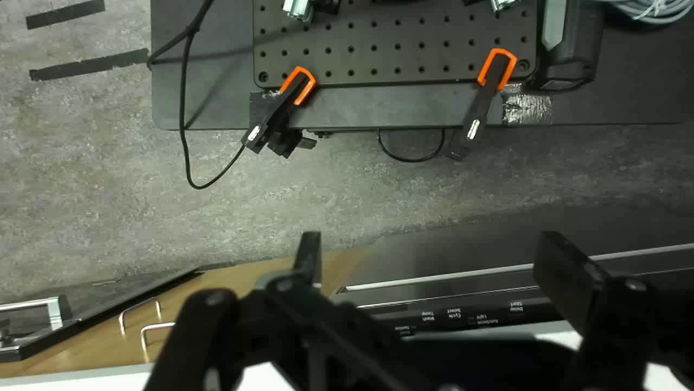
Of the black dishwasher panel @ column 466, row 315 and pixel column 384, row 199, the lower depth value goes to the black dishwasher panel @ column 466, row 315.
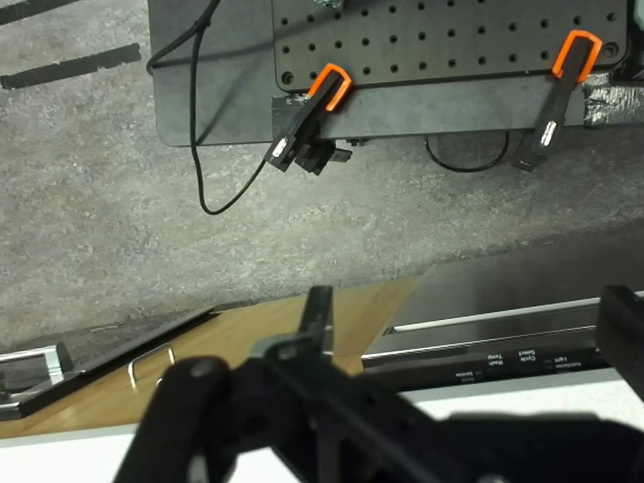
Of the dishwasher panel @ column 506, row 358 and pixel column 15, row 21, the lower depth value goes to the dishwasher panel @ column 506, row 358.
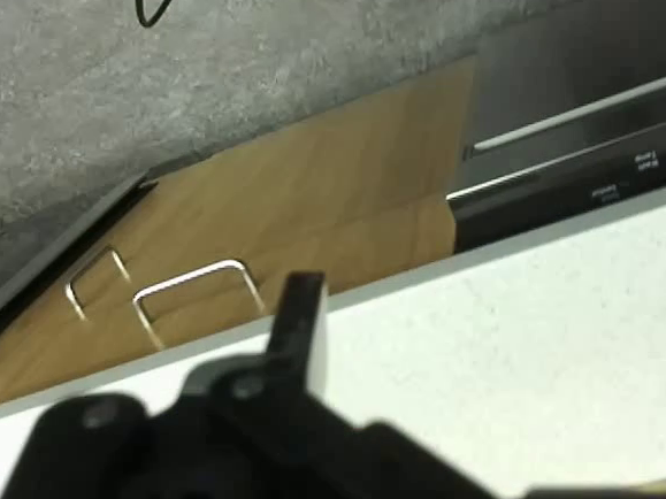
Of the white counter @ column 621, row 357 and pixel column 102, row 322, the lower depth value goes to the white counter @ column 621, row 357.
